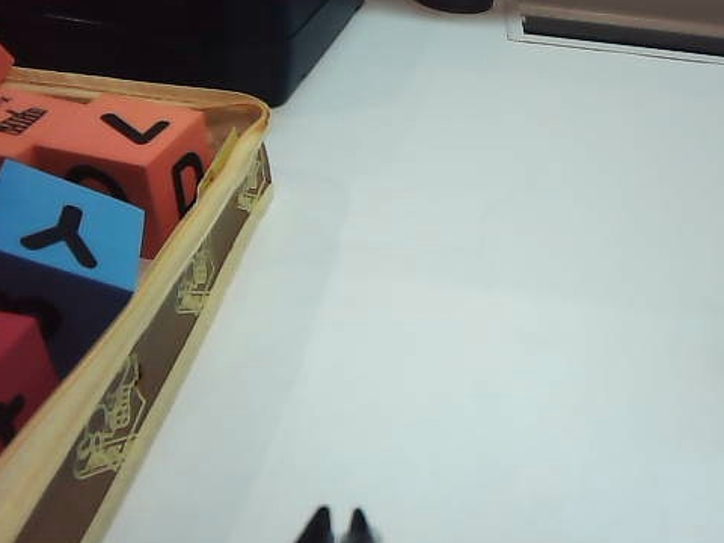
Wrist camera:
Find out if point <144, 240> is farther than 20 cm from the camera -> Yes.
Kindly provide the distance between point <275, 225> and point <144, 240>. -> Around 6.6 cm, point to point.
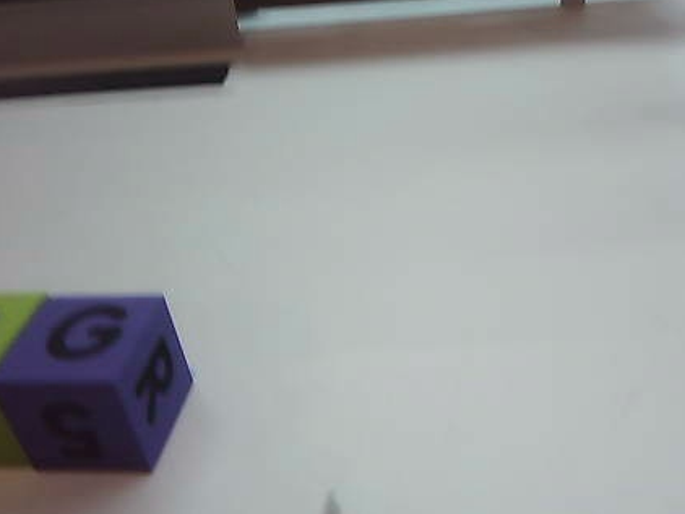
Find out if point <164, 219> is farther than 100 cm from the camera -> No.
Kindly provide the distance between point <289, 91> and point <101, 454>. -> Around 38.3 cm, point to point.
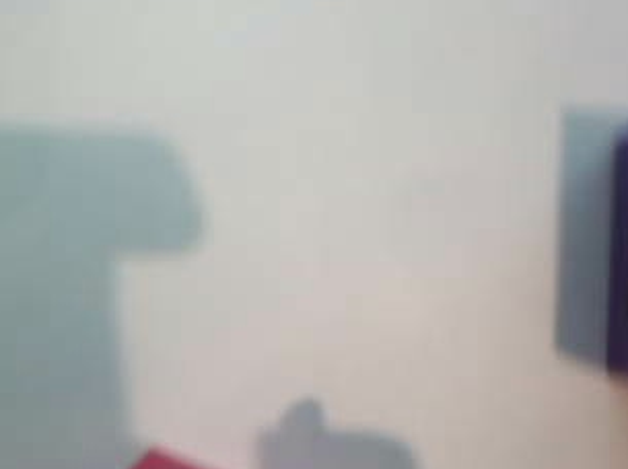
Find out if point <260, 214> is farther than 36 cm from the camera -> No.
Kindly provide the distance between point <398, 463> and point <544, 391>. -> Around 3.3 cm, point to point.
